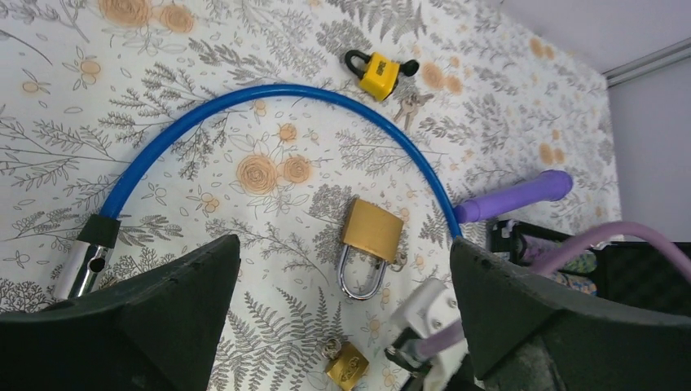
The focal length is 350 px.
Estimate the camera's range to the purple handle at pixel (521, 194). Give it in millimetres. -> Approx. 486mm
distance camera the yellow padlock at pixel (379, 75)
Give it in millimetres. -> Approx. 396mm
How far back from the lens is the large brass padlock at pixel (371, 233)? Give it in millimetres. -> Approx. 368mm
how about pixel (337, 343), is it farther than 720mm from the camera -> No
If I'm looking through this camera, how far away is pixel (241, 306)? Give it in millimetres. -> Approx. 309mm
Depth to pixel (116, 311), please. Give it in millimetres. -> Approx. 71mm
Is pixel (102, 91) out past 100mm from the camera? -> Yes
